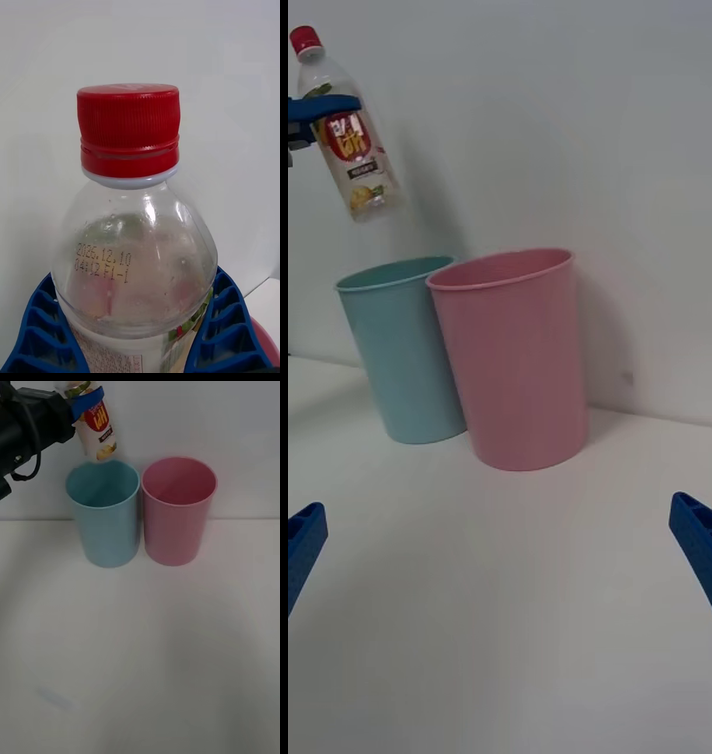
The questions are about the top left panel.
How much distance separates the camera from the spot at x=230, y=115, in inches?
Maybe 12.3 inches.

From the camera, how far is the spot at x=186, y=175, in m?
It's about 0.300 meters away.

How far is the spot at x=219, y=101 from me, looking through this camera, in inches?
About 11.6 inches from the camera.

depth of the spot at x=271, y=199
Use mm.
Maybe 501 millimeters.

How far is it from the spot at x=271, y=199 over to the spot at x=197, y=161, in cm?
Somewhere around 29.9 centimeters.

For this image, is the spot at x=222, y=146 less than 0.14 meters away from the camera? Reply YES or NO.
NO

